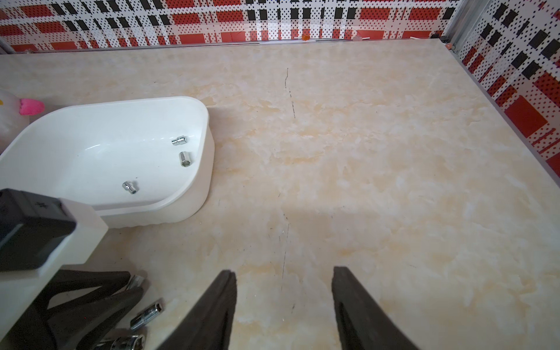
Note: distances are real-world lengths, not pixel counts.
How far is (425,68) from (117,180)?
0.601m

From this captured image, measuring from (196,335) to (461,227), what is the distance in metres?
0.306

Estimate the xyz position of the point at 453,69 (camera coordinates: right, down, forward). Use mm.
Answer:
(355, -198, 406)

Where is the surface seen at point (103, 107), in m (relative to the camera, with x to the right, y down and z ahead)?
(-0.259, -0.088, 0.284)

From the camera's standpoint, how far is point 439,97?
36.4cm

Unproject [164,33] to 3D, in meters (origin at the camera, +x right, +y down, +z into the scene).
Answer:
(-0.324, -0.356, 0.539)

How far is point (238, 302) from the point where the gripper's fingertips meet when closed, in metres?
0.144

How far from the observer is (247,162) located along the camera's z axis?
0.302 m

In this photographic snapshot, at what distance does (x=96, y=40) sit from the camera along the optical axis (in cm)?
54.9

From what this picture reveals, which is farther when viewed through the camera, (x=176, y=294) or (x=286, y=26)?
(x=286, y=26)

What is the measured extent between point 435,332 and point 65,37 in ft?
3.140

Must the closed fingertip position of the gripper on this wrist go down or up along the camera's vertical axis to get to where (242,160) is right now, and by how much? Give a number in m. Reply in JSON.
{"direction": "up", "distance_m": 0.068}

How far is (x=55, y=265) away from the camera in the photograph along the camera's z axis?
118 mm

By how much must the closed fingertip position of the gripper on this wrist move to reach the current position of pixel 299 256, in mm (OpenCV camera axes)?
(20, 41, 134)

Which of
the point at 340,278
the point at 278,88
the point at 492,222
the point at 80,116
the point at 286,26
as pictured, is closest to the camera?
the point at 340,278

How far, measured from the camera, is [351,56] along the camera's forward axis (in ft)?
1.473

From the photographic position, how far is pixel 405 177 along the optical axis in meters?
0.280

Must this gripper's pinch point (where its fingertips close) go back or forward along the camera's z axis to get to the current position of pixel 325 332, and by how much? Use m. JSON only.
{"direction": "forward", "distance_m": 0.097}

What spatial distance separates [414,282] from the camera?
21.1 centimetres

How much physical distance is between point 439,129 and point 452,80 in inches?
5.72

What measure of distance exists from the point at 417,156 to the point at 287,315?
10.76 inches

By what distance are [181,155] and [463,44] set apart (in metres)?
0.693

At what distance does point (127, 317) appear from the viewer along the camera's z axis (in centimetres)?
20.4

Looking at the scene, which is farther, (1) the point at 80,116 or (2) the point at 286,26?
(2) the point at 286,26

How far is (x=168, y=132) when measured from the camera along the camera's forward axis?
322 millimetres

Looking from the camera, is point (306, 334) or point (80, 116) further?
point (80, 116)

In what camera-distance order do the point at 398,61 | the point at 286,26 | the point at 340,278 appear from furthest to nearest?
the point at 286,26, the point at 398,61, the point at 340,278
